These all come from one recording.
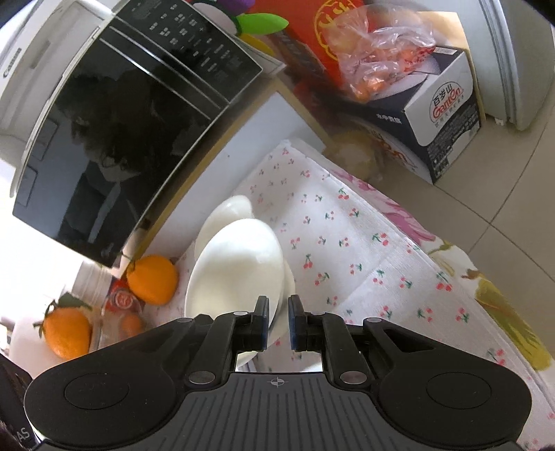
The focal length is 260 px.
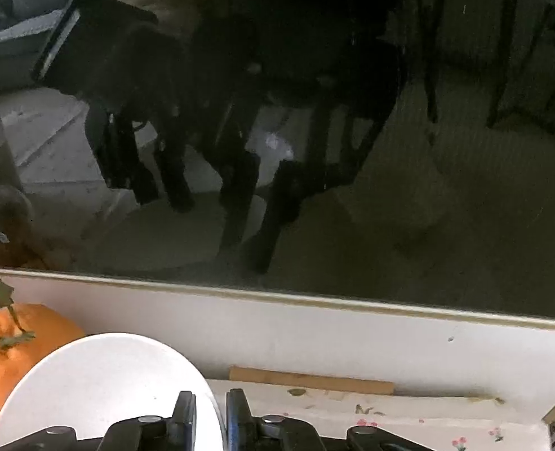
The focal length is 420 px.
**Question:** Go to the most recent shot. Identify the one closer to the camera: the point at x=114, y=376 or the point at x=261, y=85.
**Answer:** point at x=261, y=85

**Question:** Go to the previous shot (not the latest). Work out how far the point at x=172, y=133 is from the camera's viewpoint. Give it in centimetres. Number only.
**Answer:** 34.8

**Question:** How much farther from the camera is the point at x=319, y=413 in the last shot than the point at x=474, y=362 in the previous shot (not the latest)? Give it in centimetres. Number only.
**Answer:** 20.4

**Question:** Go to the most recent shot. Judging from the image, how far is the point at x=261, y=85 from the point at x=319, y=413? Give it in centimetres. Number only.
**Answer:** 21.0

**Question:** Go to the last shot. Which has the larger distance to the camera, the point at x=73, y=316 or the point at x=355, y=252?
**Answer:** point at x=73, y=316

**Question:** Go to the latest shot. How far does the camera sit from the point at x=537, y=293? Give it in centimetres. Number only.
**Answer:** 16.7

